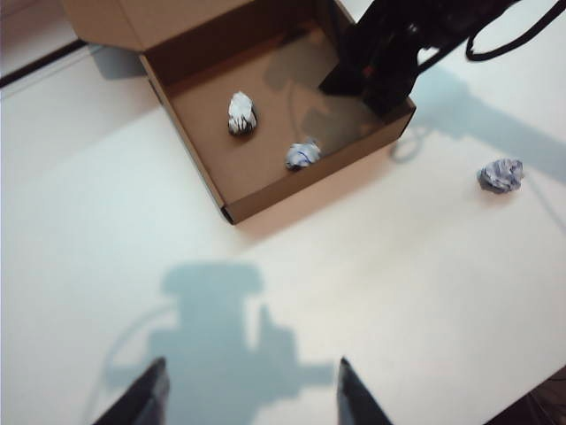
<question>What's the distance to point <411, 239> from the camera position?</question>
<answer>40.6 cm</answer>
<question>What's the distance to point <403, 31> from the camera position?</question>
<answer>27.1 cm</answer>
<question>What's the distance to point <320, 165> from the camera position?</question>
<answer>37.7 cm</answer>
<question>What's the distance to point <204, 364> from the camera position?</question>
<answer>37.7 cm</answer>
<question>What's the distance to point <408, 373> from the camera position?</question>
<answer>37.2 cm</answer>
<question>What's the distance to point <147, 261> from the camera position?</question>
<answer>40.5 cm</answer>
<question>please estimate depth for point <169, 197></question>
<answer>42.3 cm</answer>
